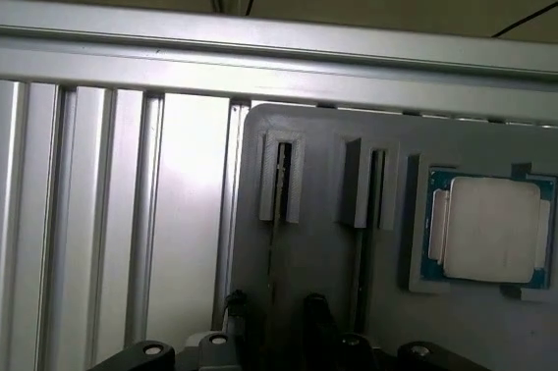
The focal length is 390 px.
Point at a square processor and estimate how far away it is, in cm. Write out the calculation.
Location: (486, 223)
Edge pixels: (425, 223), (550, 233)
Span in the image = √((550 − 425)² + (233 − 223)²) = 125 px
Physical span ≈ 5.1 cm
Depth = focal length × physical span / span in the image = 390 × 5.1 / 125 = 15.9 cm
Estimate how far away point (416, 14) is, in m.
1.045
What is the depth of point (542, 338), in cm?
16.9
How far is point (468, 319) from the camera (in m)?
0.169
